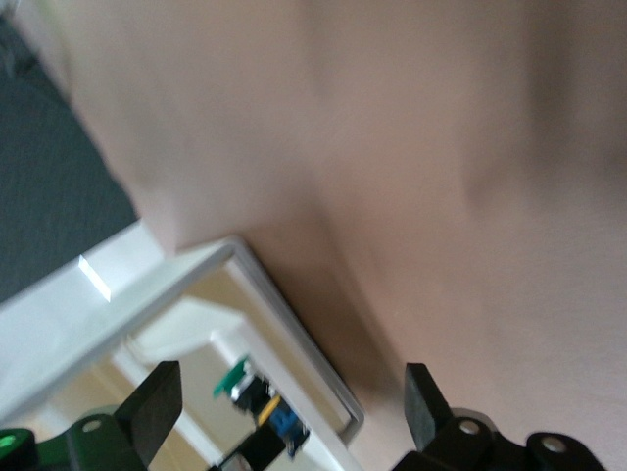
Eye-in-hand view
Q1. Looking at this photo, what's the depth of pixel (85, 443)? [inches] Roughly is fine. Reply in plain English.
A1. Depth: 4 inches.

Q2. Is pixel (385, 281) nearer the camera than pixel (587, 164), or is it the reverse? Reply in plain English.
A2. The closer one is pixel (587, 164).

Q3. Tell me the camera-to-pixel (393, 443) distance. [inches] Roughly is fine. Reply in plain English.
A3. About 18 inches from the camera.

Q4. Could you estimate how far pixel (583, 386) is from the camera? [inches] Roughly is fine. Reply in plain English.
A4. Maybe 8 inches.

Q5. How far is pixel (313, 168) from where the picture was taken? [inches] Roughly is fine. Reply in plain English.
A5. 10 inches.

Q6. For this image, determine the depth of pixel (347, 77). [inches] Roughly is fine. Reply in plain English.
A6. Somewhere near 7 inches.

